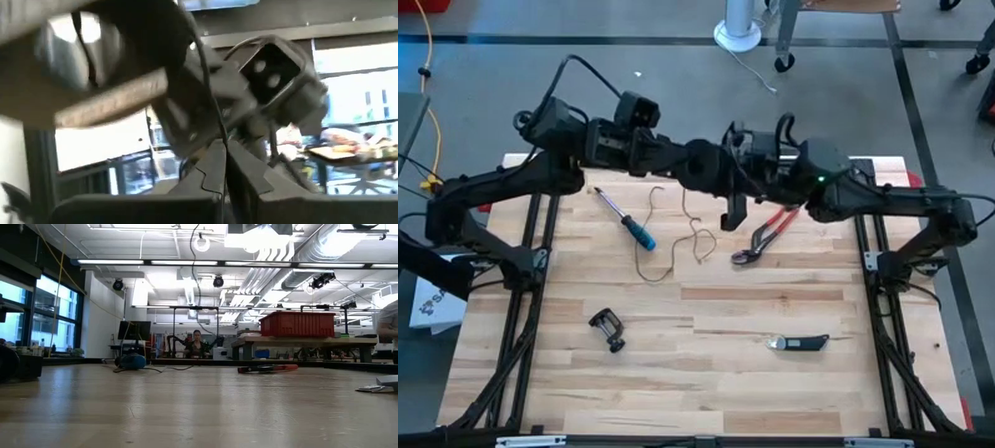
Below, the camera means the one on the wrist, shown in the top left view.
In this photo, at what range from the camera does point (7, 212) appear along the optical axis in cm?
156.0

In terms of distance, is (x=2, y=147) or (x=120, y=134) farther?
(x=120, y=134)

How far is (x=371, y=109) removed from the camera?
3.347 meters

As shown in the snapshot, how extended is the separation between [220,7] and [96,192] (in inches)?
113.51

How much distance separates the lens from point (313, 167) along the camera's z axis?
2.467 meters

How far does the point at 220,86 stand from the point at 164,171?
3.202 metres

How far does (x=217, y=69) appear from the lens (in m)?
0.131

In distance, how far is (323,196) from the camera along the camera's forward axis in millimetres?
35

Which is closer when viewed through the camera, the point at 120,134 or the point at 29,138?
the point at 29,138

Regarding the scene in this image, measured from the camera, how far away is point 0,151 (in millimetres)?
1759

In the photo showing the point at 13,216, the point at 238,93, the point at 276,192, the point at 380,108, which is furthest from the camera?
the point at 380,108

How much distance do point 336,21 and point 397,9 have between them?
102.3cm

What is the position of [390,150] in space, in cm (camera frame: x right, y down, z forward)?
(160.3, 32.0, 173.6)

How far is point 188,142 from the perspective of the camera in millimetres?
131

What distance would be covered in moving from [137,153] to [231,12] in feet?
7.856

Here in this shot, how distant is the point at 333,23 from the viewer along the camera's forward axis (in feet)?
10.544

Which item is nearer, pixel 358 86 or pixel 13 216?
pixel 13 216

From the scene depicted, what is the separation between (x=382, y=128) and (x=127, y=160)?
390.7 cm

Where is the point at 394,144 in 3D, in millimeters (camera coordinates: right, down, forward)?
(1683, 279, 1791)

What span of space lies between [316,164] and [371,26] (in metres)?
2.526

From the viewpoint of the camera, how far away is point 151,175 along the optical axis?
3125mm

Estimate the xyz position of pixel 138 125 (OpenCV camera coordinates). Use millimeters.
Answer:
(-826, 186, 2966)

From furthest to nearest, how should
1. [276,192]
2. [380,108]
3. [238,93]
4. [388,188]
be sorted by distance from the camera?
[380,108]
[388,188]
[238,93]
[276,192]
